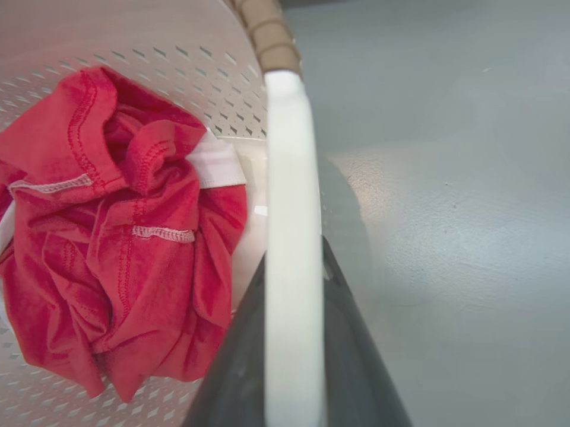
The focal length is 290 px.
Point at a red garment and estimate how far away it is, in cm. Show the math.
Pixel: (117, 291)
Endpoints: (43, 99), (192, 380)
Size in pixels = √((192 - 43)² + (380 - 99)²) = 318 px
Physical size ≈ 18.3 cm
Depth = focal length · physical size / size in pixels = 290 · 18.3 / 318 = 16.7 cm
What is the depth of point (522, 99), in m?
0.18
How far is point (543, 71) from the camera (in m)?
0.18
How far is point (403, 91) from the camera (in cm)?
20.3
